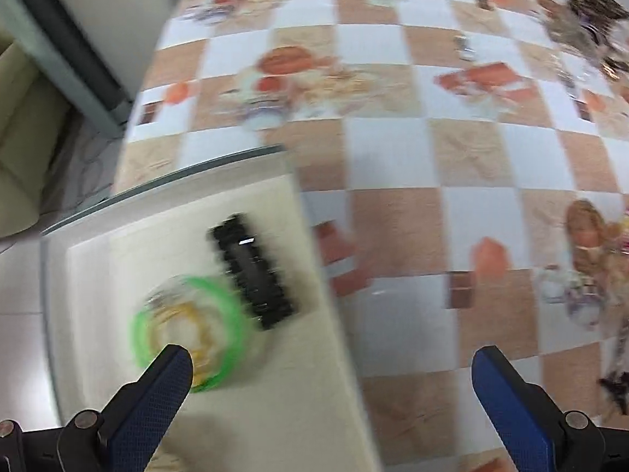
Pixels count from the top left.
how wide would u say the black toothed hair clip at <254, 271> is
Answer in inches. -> 1.2 in, roughly.
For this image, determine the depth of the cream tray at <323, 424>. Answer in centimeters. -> Roughly 18.8 cm.
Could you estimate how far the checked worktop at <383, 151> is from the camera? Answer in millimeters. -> Depth: 241 mm.
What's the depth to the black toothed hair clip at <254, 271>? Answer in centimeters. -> Roughly 20.8 cm from the viewpoint.
